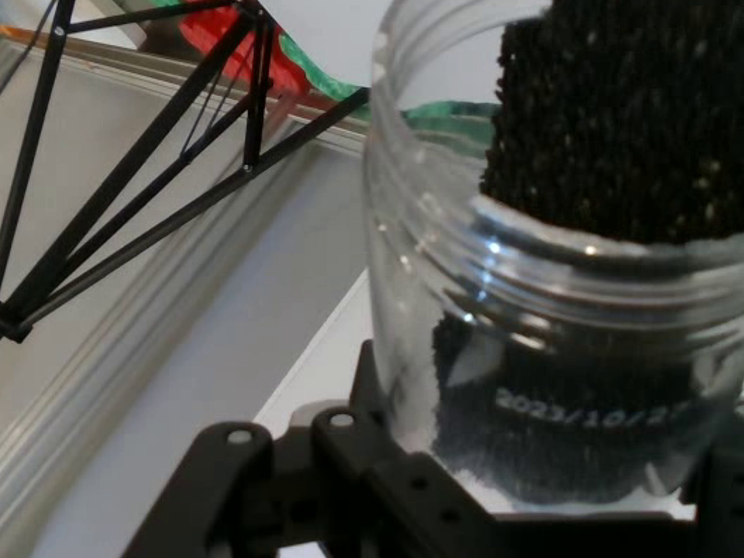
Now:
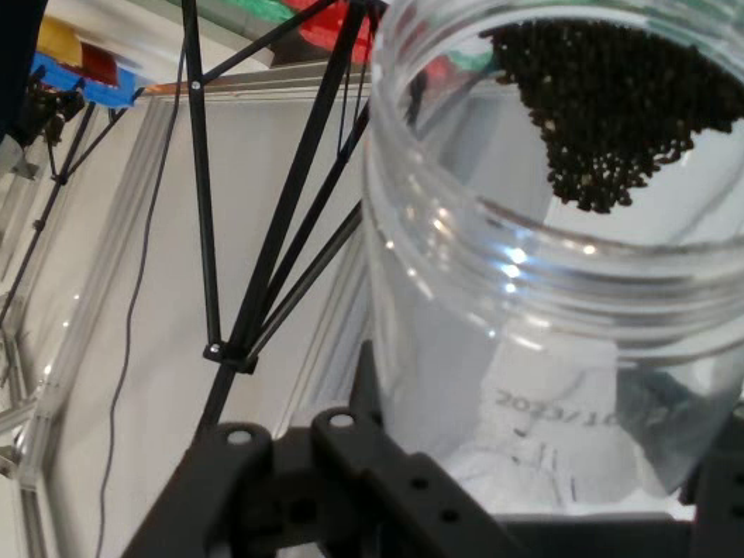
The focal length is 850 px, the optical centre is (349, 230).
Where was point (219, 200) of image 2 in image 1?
[38, 163]
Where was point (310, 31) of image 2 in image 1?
[191, 28]
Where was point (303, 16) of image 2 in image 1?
[190, 7]
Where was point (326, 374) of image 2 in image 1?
[96, 368]
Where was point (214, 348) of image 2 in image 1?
out of view
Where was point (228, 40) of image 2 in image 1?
[105, 5]
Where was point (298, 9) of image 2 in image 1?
[186, 0]
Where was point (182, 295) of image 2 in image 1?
out of view
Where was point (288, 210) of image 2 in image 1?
[112, 191]
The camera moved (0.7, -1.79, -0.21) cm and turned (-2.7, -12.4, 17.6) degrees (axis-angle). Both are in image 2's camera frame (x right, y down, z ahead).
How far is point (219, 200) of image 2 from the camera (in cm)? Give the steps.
In image 1: (38, 163)
Lens distortion: small
With the camera's turn undone = (38, 163) rotated by (2.7, 12.4, -17.6) degrees = (220, 193)
Shift in y = 193 - 200 = -7 px, too small to triangulate
Depth ~ 184.4 cm
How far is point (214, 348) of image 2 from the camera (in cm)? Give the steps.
In image 1: out of view, so can't triangulate
Depth ~ 85.4 cm
